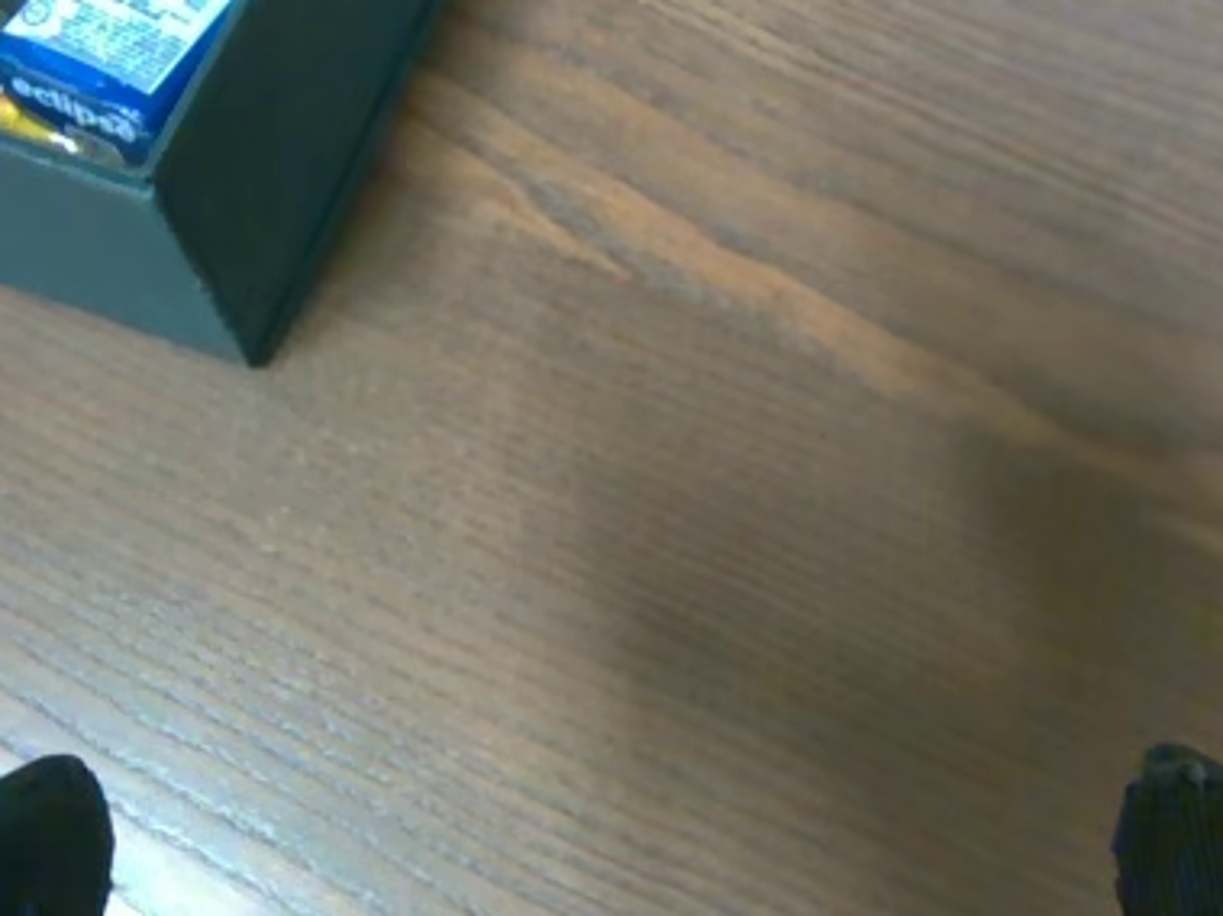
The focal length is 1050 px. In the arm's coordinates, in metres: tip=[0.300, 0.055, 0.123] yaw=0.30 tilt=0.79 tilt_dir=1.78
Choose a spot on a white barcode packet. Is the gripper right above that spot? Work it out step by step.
White barcode packet: at (91, 59)
Going straight down, the gripper lands at: (547, 834)
Gap right in the image ~ -0.091 m
Gap up in the image ~ 0.134 m
Image right, in the arm's axes = (cos(yaw), sin(yaw)) = (cos(0.30), sin(0.30)) = (0.955, 0.296)
Image up, in the arm's axes = (-sin(yaw), cos(yaw)) = (-0.296, 0.955)
Move = gap right * image right + gap up * image up = -0.091 * (0.955, 0.296) + 0.134 * (-0.296, 0.955) = (-0.127, 0.101) m
Target = tip + move = (0.300, 0.055) + (-0.127, 0.101) = (0.173, 0.156) m
Distance to move = sqrt((-0.127)**2 + 0.101**2) = 0.162 m
Lined up (within 0.02 m)? 0.162 >= 0.02, so no
